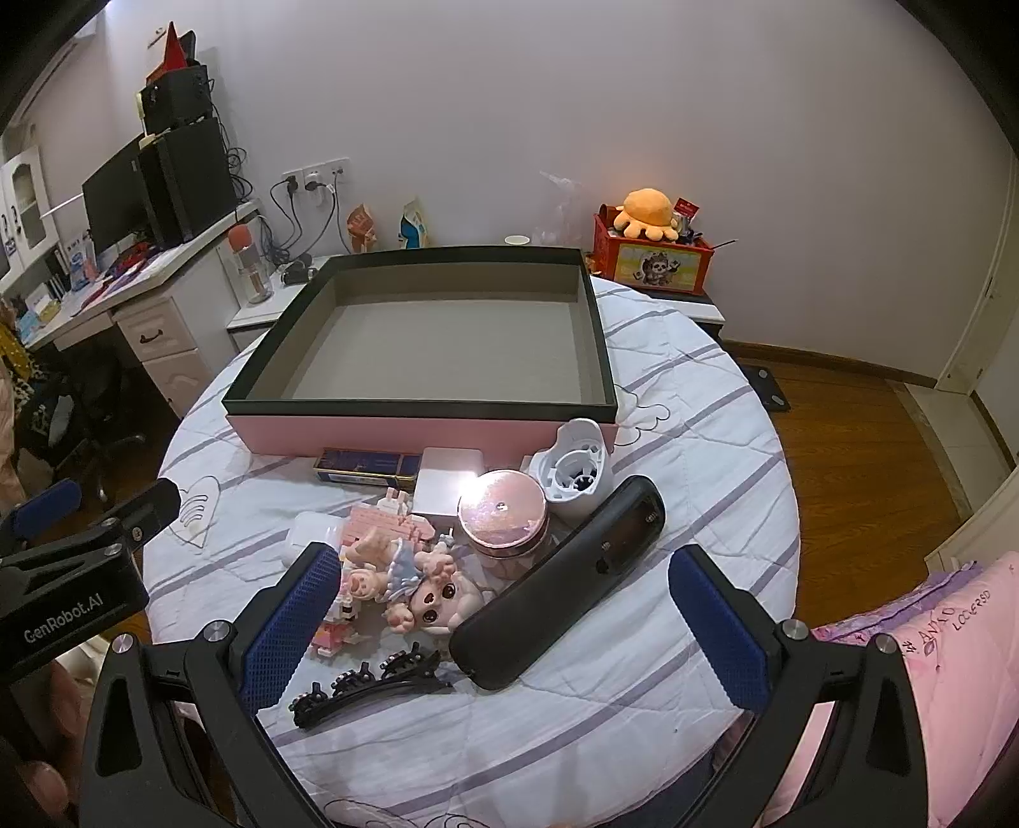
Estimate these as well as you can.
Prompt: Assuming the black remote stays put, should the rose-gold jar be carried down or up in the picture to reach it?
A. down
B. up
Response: A

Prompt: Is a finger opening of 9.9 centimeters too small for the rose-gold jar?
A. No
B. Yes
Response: A

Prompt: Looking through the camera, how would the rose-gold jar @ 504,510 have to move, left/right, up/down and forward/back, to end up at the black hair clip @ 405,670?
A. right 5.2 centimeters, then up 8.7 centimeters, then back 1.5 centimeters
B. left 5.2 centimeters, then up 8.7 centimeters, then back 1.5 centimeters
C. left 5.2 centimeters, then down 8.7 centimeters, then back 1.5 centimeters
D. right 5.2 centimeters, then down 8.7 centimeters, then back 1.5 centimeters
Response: C

